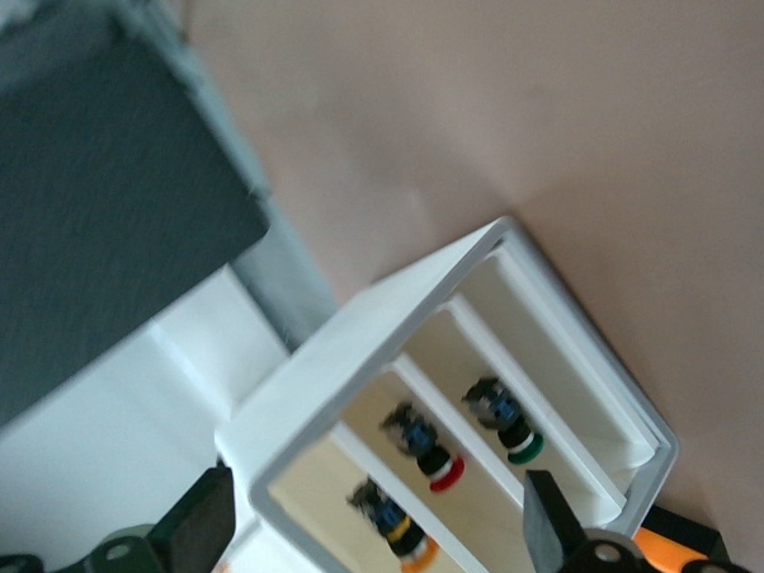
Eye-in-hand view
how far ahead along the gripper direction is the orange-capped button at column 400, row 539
0.200 m
